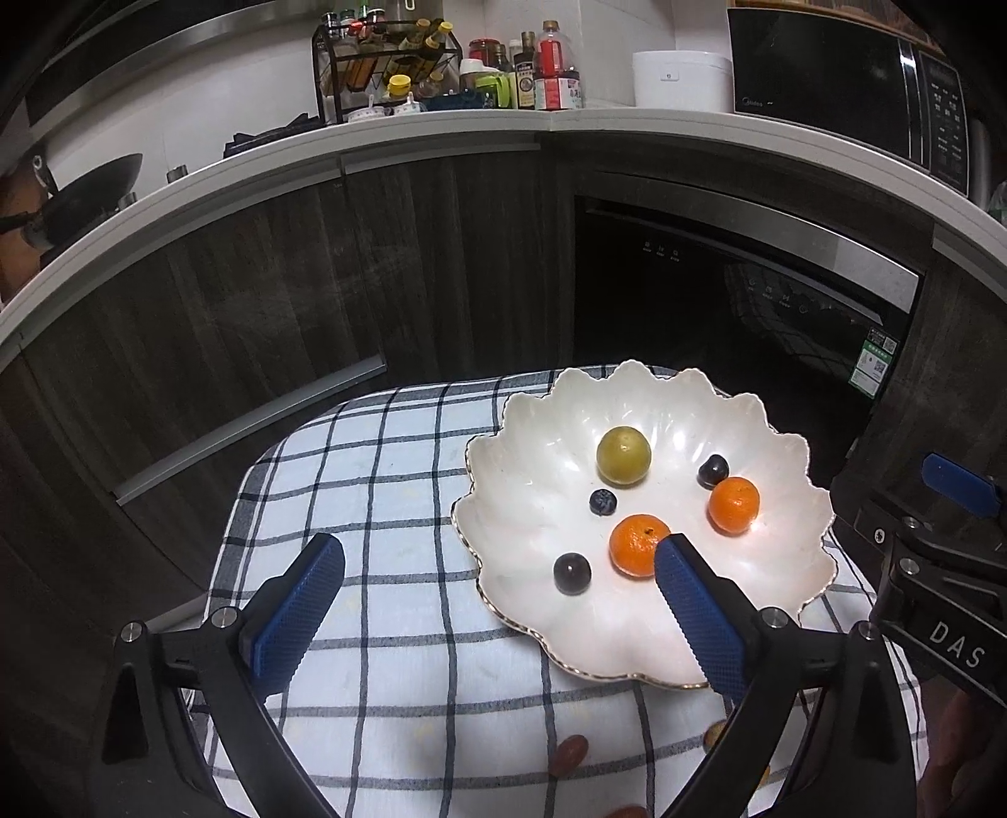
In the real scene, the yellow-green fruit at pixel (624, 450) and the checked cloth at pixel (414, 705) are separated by 25.1 cm, point to point.
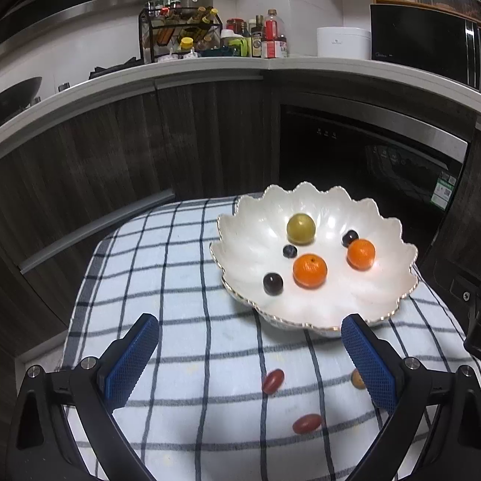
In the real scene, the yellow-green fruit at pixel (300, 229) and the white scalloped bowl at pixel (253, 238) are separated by 7.8 cm, point to point.
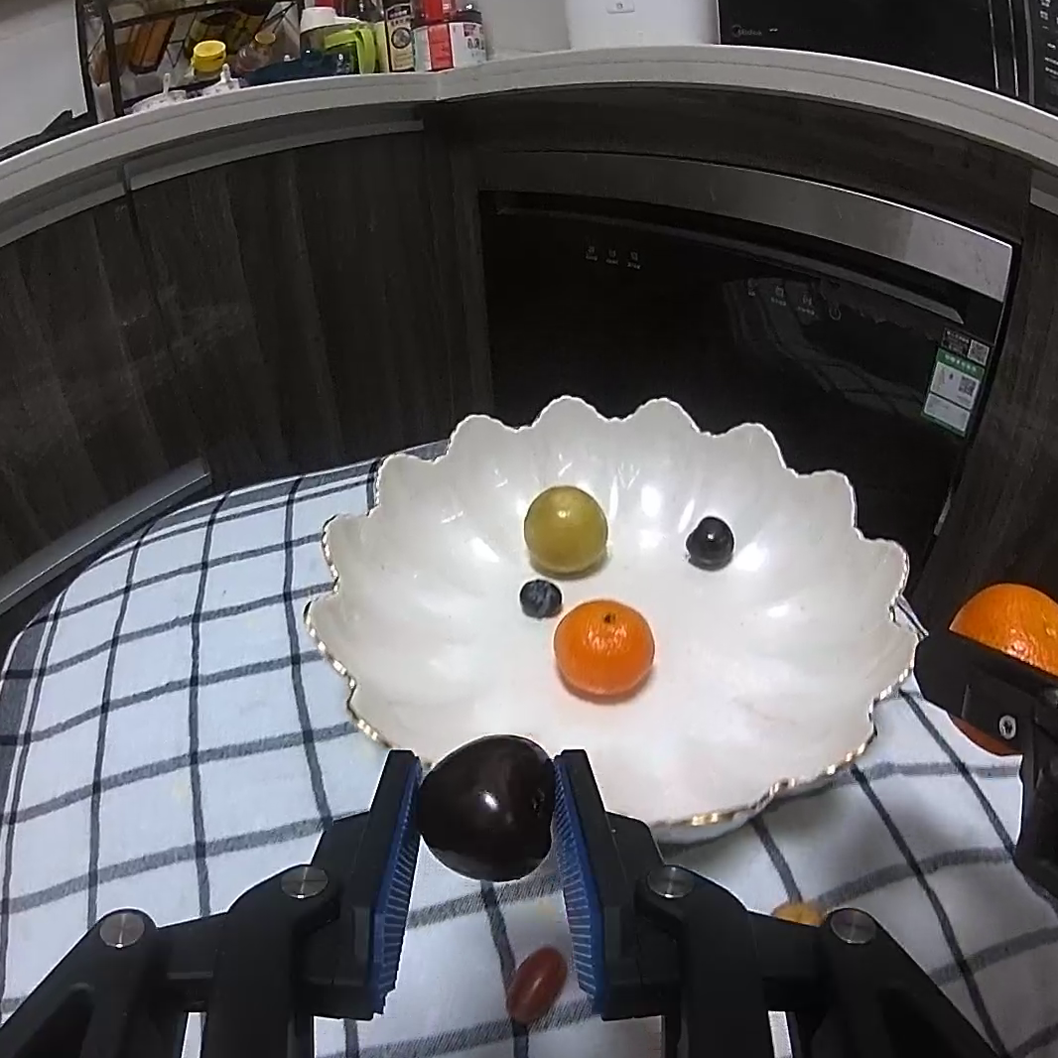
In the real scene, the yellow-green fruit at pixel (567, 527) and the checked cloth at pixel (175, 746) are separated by 24.3 cm, point to point.
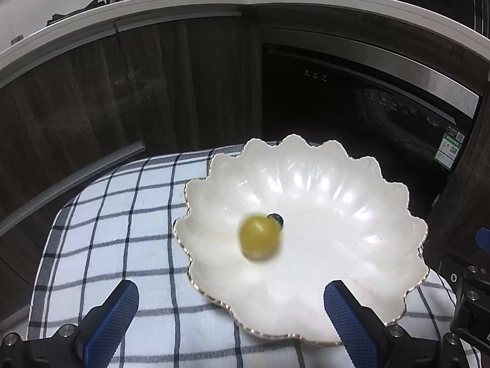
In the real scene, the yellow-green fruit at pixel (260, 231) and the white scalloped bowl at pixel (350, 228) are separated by 14.1 cm, point to point.
